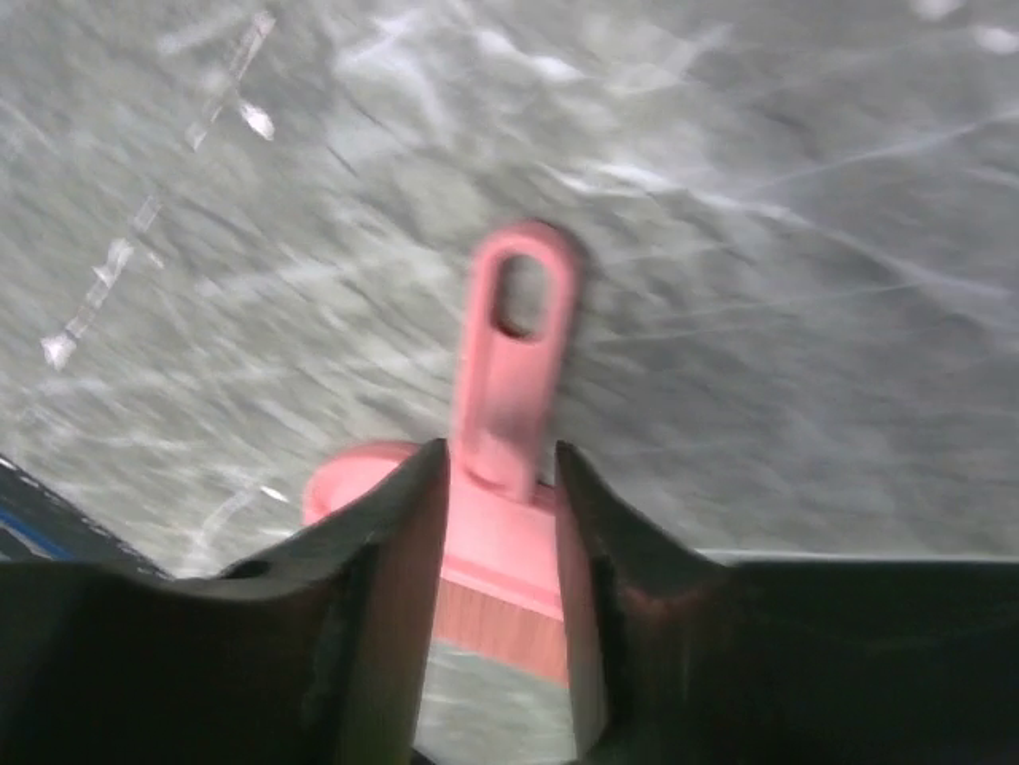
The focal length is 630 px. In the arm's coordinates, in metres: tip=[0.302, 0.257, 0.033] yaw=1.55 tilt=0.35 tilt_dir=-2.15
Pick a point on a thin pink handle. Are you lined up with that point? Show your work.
Thin pink handle: at (507, 381)
Where the gripper would land: (514, 424)
Error right in the picture ≈ -0.002 m
Error up in the picture ≈ 0.012 m
Picture right, in the arm's axes = (cos(yaw), sin(yaw)) = (cos(1.55), sin(1.55)) = (0.021, 1.000)
Picture up, in the arm's axes = (-sin(yaw), cos(yaw)) = (-1.000, 0.021)
Move = error right × picture right + error up × picture up = -0.002 × (0.021, 1.000) + 0.012 × (-1.000, 0.021) = (-0.012, -0.002) m
Goal = tip + move = (0.302, 0.257) + (-0.012, -0.002) = (0.290, 0.255) m
Length of the move = √((-0.012)² + (-0.002)²) = 0.012 m
Lined up (within 0.02 m)? 0.012 < 0.02, so yes
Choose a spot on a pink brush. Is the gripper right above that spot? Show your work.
Pink brush: at (500, 609)
Where the gripper would land: (514, 424)
Error right in the picture ≈ -0.006 m
Error up in the picture ≈ -0.093 m
Picture right, in the arm's axes = (cos(yaw), sin(yaw)) = (cos(1.55), sin(1.55)) = (0.021, 1.000)
Picture up, in the arm's axes = (-sin(yaw), cos(yaw)) = (-1.000, 0.021)
Move = error right × picture right + error up × picture up = -0.006 × (0.021, 1.000) + (-0.093) × (-1.000, 0.021) = (0.093, -0.008) m
Goal = tip + move = (0.302, 0.257) + (0.093, -0.008) = (0.395, 0.249) m
Length of the move = √(0.093² + (-0.008)²) = 0.093 m
Lined up (within 0.02 m)? 0.093 ≥ 0.02, so no
